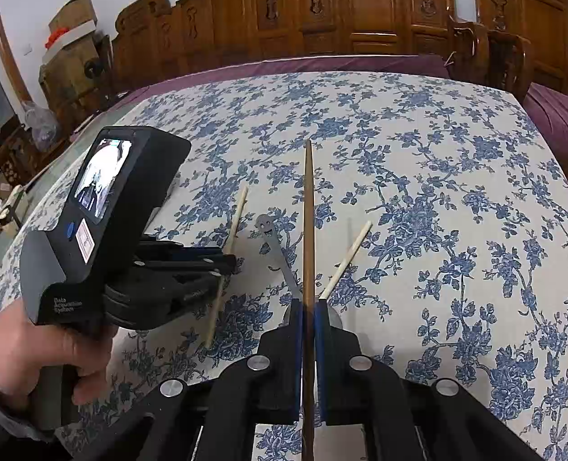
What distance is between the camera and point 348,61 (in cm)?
92.4

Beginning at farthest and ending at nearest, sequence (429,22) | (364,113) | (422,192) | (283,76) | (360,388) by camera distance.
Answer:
(429,22), (283,76), (364,113), (422,192), (360,388)

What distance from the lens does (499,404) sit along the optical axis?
12.6 cm

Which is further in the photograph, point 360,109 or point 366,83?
point 366,83

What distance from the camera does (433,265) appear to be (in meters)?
0.217

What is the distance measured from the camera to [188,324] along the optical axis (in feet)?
0.762

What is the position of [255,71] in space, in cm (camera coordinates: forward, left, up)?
(104.6, 13.2, 67.7)

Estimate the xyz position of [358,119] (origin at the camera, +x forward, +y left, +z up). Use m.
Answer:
(0.396, -0.113, 0.173)

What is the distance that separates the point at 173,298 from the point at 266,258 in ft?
0.418

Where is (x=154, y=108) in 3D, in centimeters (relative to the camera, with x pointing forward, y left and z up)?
(68.6, 37.7, 35.2)

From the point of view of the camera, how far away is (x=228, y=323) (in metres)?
0.226

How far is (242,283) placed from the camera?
0.249 meters

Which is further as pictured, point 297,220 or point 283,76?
point 283,76

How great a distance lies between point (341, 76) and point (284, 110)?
19.3 cm

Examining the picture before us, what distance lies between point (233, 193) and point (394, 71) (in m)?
0.818

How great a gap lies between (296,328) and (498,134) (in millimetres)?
437

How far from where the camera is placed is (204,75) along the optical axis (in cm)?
123.0

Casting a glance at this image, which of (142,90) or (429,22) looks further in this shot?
(142,90)

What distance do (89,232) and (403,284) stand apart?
223 mm

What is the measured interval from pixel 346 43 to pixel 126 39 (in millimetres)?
1506

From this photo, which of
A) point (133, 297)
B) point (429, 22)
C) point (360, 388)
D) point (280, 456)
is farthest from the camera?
point (429, 22)

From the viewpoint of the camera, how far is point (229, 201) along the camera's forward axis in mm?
328

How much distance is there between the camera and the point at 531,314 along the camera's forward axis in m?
0.158
